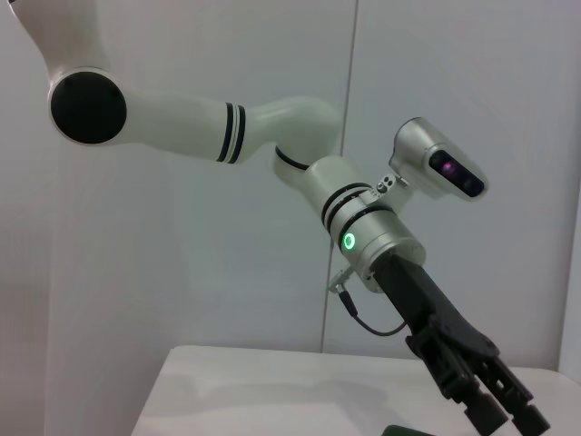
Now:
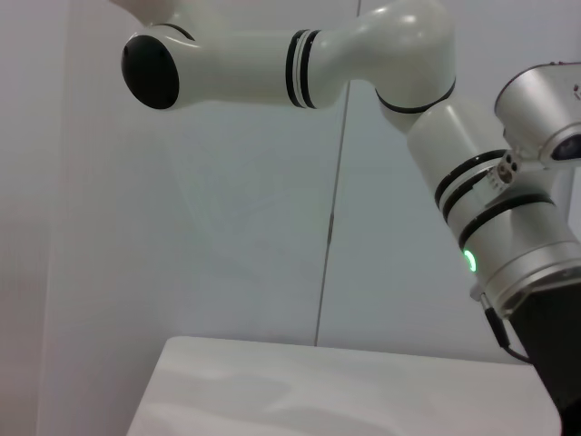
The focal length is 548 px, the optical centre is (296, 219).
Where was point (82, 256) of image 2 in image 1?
[84, 267]
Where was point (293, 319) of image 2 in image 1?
[298, 325]
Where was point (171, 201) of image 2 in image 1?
[171, 210]
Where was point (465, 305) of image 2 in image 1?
[473, 308]
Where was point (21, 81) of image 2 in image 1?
[26, 92]
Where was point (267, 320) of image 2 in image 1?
[271, 327]
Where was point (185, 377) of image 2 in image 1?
[187, 388]
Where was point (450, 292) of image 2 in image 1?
[457, 296]
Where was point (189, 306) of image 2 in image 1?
[192, 315]
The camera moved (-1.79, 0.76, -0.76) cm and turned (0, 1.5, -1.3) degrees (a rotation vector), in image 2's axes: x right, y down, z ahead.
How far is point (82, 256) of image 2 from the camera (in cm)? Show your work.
Same point in image 1: (84, 267)
Lens distortion: small
Corrected for the turn = (84, 267) rotated by (0, -1.5, 1.3) degrees = (66, 262)
Parallax in x = 66 - 82 = -16 px
Pixels from centre = 66 - 296 = -230 px
Depth = (focal length * move right - pixels from centre * move ahead) / parallax = (548 * (-1.79) - (-230) * (-0.76)) / (-16) = (-980.92 - 174.8) / (-16) = -1155.72 / (-16) = 72.2 cm
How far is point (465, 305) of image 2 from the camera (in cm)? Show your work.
Same point in image 1: (473, 308)
Lens distortion: small
Corrected for the turn = (473, 308) rotated by (0, -1.5, 1.3) degrees = (455, 311)
Parallax in x = 455 - 465 = -10 px
Pixels from centre = 455 - 296 = 159 px
Depth = (focal length * move right - pixels from centre * move ahead) / parallax = (548 * (-1.79) - 159 * (-0.76)) / (-10) = (-980.92 - (-120.84)) / (-10) = -860.08 / (-10) = 86.0 cm
